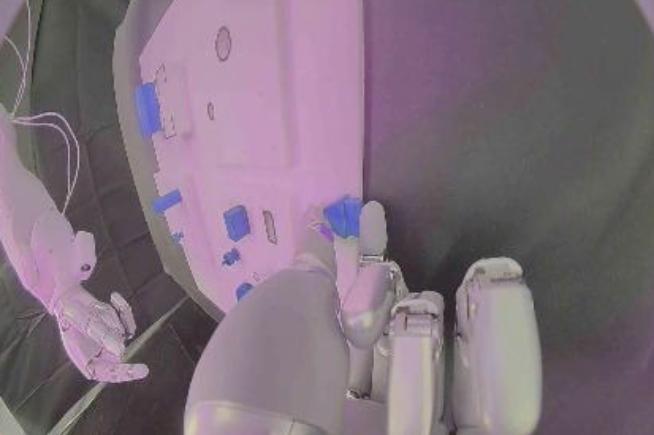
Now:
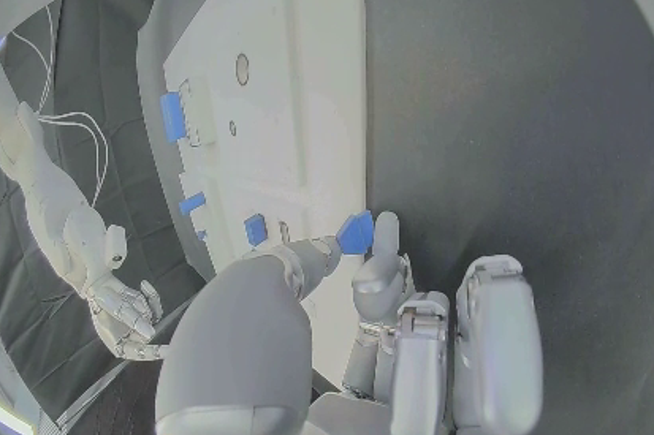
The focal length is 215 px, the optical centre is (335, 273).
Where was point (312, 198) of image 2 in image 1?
[301, 180]
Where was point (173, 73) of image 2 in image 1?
[148, 62]
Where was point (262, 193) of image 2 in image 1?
[243, 181]
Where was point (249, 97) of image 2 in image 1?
[230, 73]
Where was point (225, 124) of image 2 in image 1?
[203, 107]
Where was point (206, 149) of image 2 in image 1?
[182, 139]
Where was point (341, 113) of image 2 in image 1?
[336, 80]
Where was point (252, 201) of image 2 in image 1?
[232, 191]
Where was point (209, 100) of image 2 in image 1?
[186, 85]
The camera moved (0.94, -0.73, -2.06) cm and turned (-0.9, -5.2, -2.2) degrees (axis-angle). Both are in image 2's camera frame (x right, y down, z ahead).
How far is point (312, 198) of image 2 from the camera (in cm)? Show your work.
Same point in image 1: (301, 180)
Lens distortion: too large to triangulate
Depth ≈ 16.5 cm
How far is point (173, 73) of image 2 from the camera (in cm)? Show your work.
Same point in image 1: (148, 62)
Lens distortion: too large to triangulate
Depth ≈ 22.6 cm
